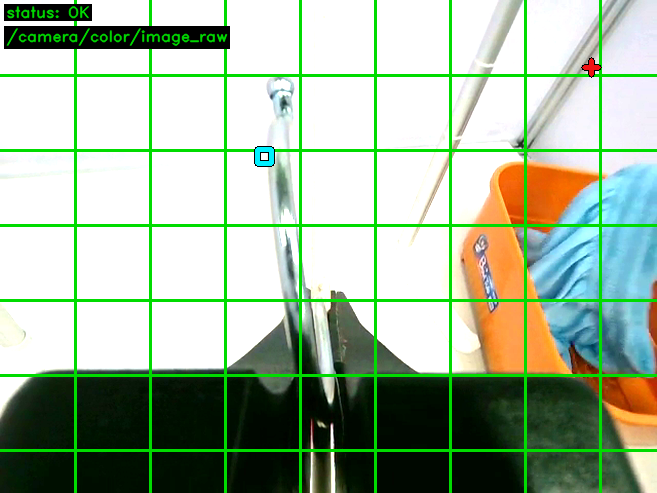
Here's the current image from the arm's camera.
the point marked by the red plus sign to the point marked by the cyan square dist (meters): 0.70
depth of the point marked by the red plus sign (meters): 0.82
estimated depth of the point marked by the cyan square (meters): 0.78
